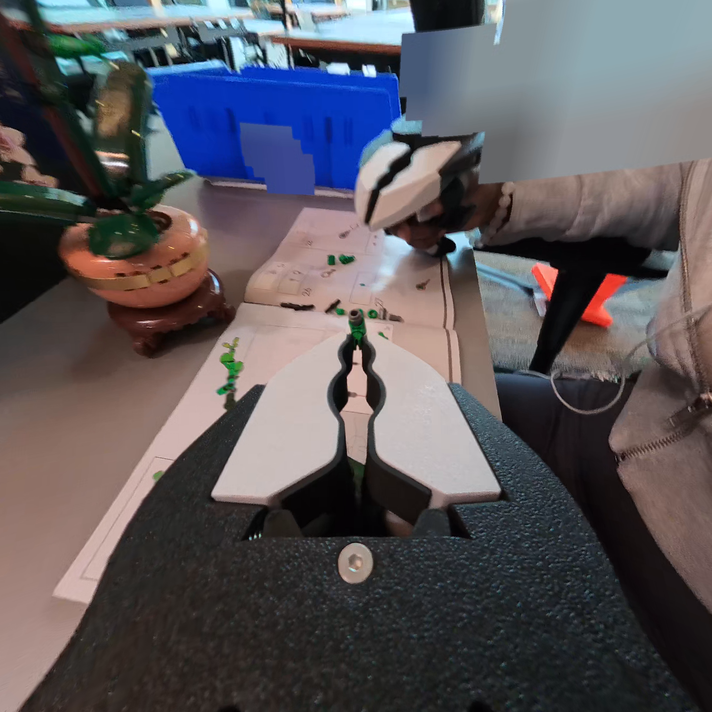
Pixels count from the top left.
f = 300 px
Q: Which of these is closer to the viewer: the spot at [386, 246] or the spot at [155, 568]? Reply in plain English.
A: The spot at [155, 568], I think.
Q: Can you tell me which is farther away, the spot at [511, 675] or the spot at [348, 19]? Reply in plain English.
A: The spot at [348, 19] is farther.
Q: Which sits closer to the camera, the spot at [208, 34] or the spot at [207, 324], in this frame? Reply in plain English.
A: the spot at [207, 324]
Q: The spot at [328, 556] — depth? Reply in plain English.
A: 51 millimetres, roughly.
Q: What is the Euclidean distance between the spot at [386, 246] and the spot at [511, 675]? Reply in plain English.
A: I get 326 millimetres.
